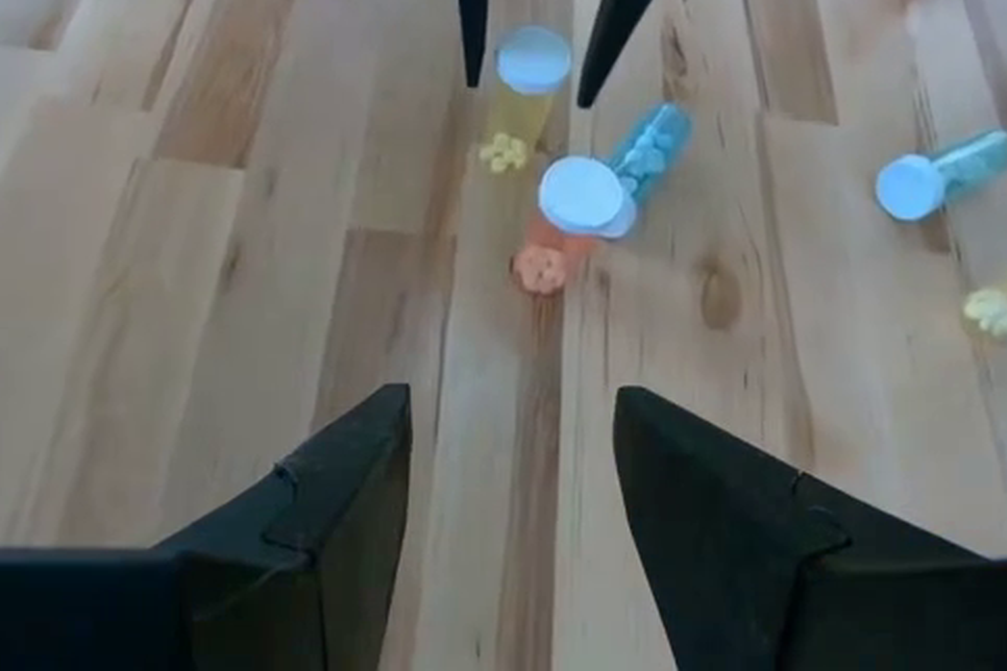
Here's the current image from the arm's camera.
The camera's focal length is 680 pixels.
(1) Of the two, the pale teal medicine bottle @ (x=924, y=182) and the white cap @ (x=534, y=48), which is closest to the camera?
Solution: The white cap.
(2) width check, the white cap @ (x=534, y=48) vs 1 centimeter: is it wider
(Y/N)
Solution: Y.
